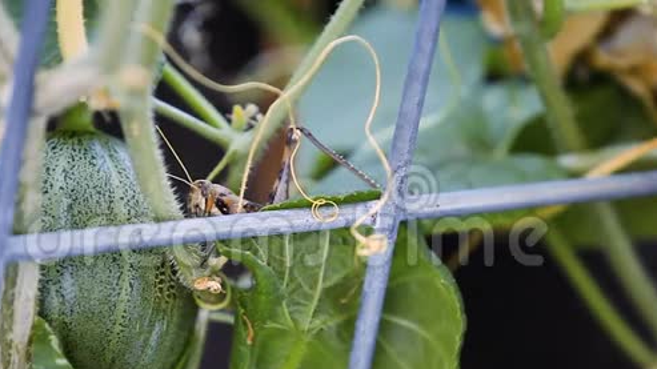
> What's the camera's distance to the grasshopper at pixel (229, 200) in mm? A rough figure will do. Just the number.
448
